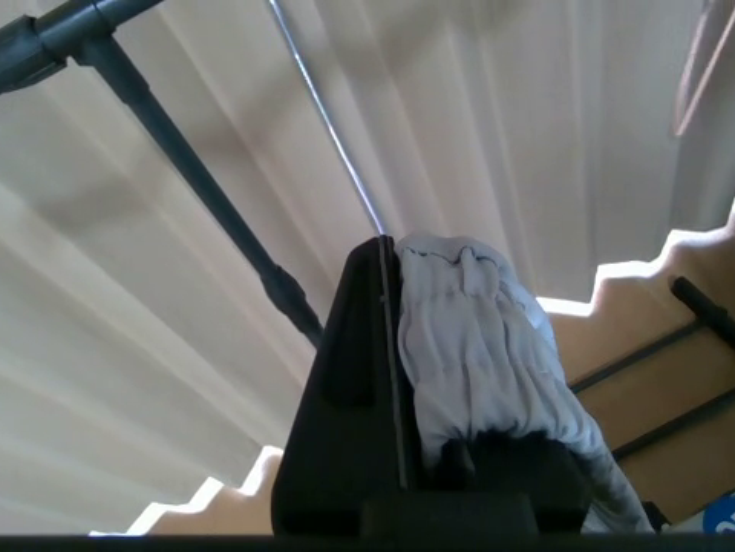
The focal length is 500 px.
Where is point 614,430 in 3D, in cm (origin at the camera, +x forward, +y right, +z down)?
(105.5, 52.3, 32.6)

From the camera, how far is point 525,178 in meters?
0.886

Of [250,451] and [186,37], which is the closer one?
[186,37]

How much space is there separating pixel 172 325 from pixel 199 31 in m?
0.488

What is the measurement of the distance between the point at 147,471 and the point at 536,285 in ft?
3.237

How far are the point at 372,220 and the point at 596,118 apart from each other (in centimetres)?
41.8

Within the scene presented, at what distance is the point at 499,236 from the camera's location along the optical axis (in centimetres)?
97.1

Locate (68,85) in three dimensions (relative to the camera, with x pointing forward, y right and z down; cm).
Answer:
(54.1, -33.0, -21.0)

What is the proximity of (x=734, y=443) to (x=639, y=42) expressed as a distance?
775mm

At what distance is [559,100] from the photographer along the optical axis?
0.793 m

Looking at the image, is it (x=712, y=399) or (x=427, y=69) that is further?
(x=712, y=399)

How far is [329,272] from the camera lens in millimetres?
894

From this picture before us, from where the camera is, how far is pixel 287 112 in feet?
2.152

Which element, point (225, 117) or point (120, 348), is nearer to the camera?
point (225, 117)

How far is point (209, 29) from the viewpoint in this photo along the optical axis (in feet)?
1.830

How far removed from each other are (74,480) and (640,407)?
48.60 inches

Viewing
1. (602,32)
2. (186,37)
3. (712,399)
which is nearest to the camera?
(186,37)

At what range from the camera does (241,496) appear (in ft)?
4.053

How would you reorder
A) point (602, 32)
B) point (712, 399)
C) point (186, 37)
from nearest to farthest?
point (186, 37), point (602, 32), point (712, 399)

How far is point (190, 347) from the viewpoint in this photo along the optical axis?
90.2cm

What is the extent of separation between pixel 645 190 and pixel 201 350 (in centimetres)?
93.5

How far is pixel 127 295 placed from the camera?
776mm

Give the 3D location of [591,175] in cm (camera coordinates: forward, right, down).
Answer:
(93.7, 42.0, -18.8)
